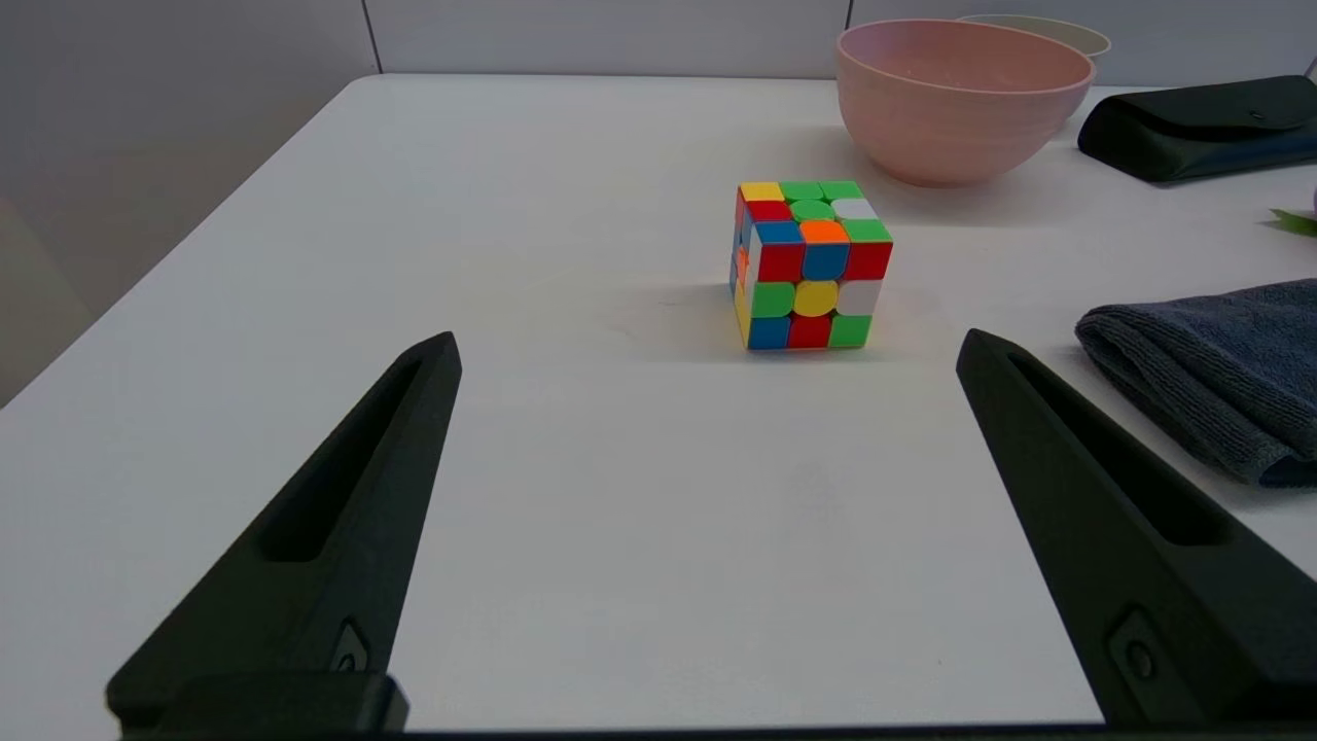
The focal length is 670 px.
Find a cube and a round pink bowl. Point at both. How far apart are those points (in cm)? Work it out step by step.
Cube: at (811, 243), depth ≈ 26.4 cm
Round pink bowl: at (958, 121), depth ≈ 35.8 cm
Gap in the image plane ≈ 13.2 cm
Depth gap = 35.8 - 26.4 = 9.4 cm
Total distance = √(gap in the image plane² + depth gap²) = √(13.2² + 9.4²) = 16.2 cm
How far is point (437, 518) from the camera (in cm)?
23.1
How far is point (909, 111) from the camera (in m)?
0.37
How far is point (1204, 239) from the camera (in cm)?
38.2
